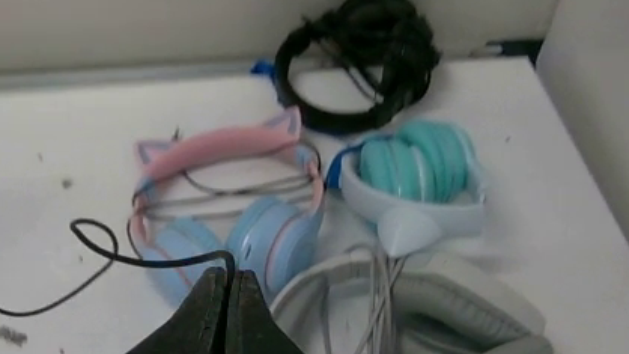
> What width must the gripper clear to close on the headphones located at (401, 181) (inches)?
4.5 inches
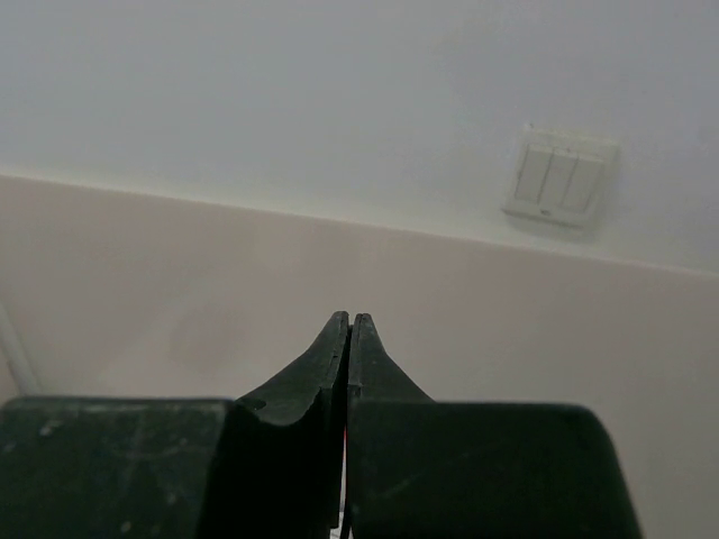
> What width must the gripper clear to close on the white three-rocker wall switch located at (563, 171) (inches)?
3.3 inches
